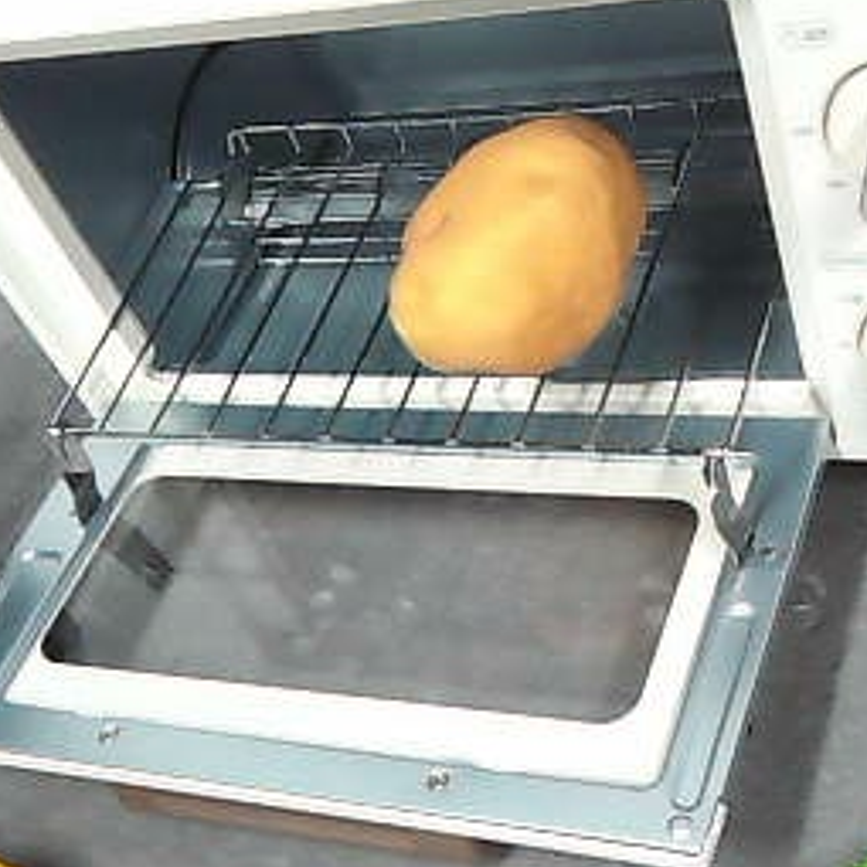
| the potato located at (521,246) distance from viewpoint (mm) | 440 |
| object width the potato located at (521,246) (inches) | 2.7 |
